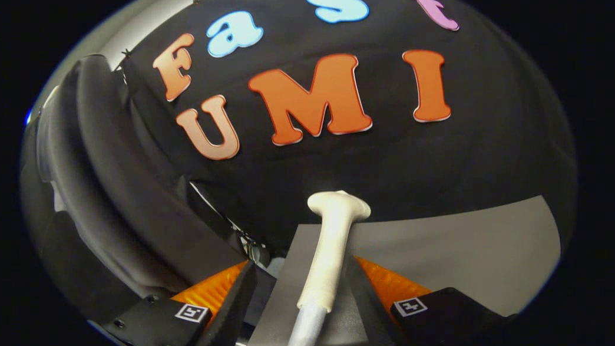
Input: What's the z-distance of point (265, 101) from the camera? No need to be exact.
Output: Its depth is about 709 mm.
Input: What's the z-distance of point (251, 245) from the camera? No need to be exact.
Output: Its depth is about 1318 mm.
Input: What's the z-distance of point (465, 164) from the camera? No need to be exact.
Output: Its depth is about 681 mm.
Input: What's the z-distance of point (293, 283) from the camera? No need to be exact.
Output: Its depth is about 229 mm.
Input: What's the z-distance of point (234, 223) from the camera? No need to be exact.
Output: Its depth is about 1301 mm.
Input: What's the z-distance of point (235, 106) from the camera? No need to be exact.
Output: Its depth is about 740 mm.
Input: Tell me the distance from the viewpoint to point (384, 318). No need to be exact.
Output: It's roughly 61 mm from the lens.
